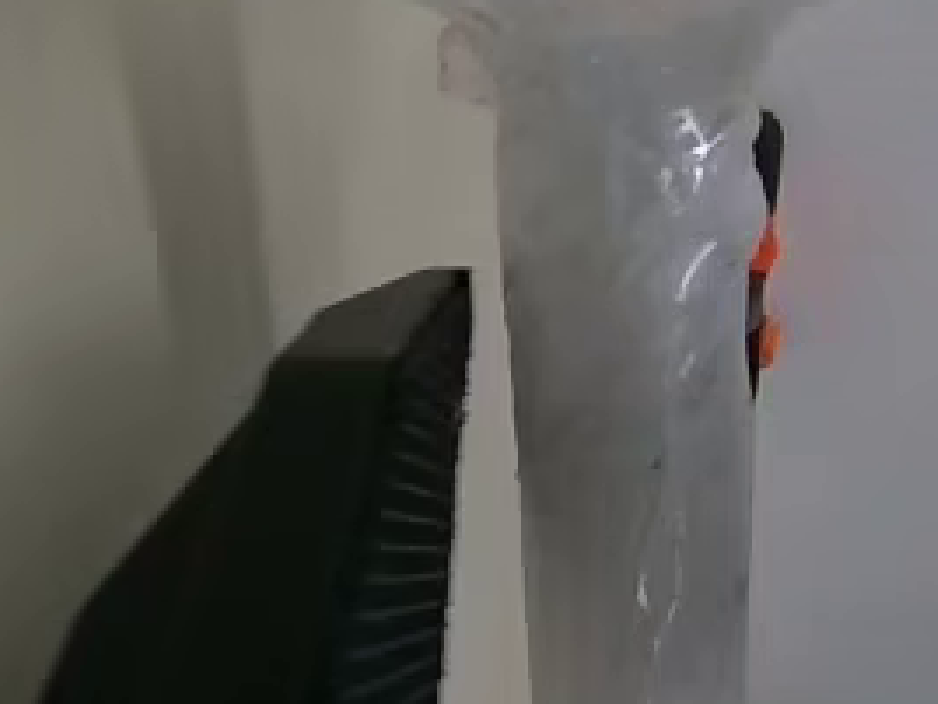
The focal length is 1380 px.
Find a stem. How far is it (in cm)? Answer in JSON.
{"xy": [624, 148], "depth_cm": 9.0}
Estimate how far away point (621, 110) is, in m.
0.09
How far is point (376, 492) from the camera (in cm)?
6.8
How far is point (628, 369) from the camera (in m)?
0.09
